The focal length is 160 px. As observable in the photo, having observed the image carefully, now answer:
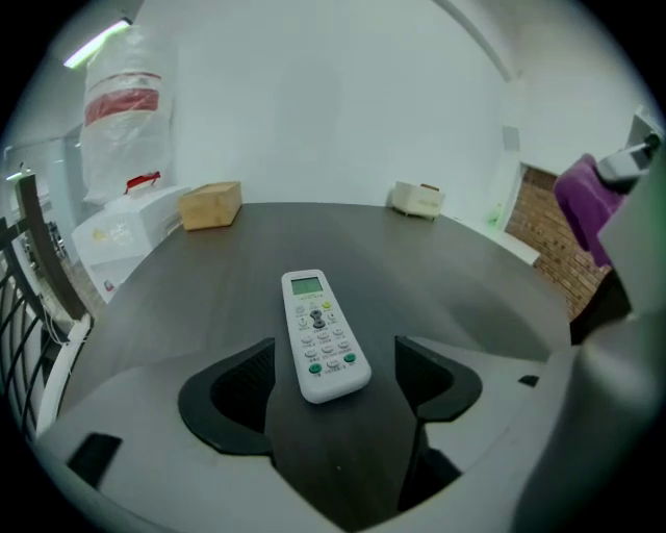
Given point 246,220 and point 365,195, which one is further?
point 365,195

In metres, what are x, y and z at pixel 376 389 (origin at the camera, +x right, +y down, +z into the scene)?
(0.030, 0.095, 0.098)

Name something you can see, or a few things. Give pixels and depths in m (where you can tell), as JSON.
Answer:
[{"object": "white remote control", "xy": [323, 334], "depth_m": 0.110}, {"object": "cloth", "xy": [585, 203]}]

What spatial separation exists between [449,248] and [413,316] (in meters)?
0.316

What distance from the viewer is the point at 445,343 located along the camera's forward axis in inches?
5.32

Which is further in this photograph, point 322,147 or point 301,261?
point 322,147

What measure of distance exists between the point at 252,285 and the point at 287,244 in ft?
0.389

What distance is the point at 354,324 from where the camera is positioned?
150 mm

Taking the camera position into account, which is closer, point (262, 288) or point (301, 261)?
point (262, 288)

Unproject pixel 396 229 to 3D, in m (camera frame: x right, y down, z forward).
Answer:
(0.175, -0.100, 0.428)

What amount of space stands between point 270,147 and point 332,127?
231 millimetres

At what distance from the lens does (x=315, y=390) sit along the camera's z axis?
0.079 meters

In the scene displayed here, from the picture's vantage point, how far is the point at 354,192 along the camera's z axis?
0.625 m

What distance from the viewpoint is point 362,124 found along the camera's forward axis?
47.7 centimetres

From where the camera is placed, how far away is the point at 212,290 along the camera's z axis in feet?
0.520

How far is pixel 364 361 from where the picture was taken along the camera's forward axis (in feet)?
0.318

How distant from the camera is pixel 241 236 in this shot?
28.2 cm

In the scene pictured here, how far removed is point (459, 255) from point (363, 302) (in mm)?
333
